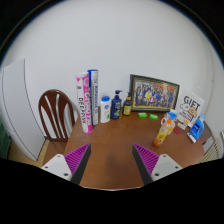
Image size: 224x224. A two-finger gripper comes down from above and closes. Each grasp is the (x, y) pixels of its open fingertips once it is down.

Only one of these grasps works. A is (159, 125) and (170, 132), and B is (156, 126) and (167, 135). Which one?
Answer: A

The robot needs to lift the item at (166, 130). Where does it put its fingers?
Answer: [[160, 124], [169, 132]]

